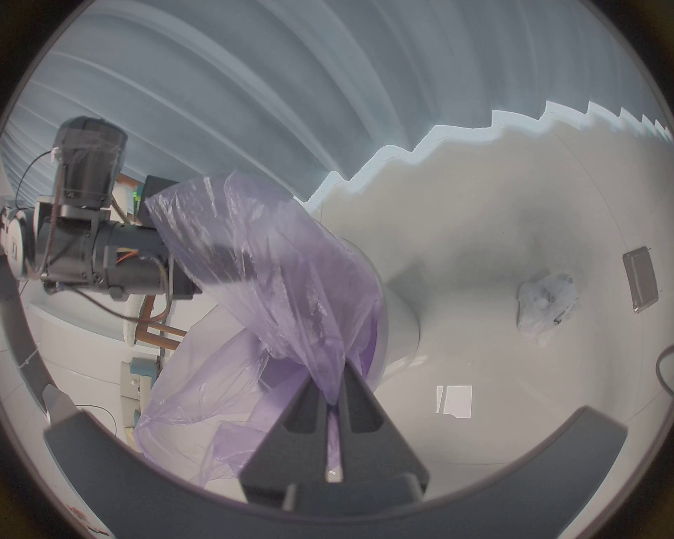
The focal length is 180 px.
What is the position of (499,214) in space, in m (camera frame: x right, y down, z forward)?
(0.333, -0.113, 0.283)

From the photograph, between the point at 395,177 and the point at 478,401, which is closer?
the point at 478,401

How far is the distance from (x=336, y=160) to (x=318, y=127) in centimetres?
11.0

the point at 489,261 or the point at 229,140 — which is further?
the point at 229,140

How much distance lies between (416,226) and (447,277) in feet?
0.454

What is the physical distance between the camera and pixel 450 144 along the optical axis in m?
0.386

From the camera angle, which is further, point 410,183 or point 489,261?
point 410,183

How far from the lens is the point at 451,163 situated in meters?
0.375

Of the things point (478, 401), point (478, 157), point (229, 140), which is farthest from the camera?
point (229, 140)

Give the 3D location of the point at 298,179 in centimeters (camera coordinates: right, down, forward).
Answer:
(-13.2, -31.3, 58.6)

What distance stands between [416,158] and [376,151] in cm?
13.7

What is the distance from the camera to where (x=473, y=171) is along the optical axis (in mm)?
335

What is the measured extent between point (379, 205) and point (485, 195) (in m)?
0.268

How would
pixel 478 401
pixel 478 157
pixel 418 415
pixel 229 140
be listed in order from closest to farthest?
1. pixel 478 401
2. pixel 418 415
3. pixel 478 157
4. pixel 229 140

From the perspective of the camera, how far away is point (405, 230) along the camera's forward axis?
1.350 ft

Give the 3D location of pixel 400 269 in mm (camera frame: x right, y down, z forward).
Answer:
(143, -1, 394)

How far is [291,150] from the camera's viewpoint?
1.678 ft

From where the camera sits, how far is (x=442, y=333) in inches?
11.88

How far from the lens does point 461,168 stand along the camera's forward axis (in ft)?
1.170

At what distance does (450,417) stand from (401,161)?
2.077 ft

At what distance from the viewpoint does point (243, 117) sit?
1.243 ft

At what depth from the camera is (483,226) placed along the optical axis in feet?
0.988

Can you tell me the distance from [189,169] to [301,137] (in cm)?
45.4
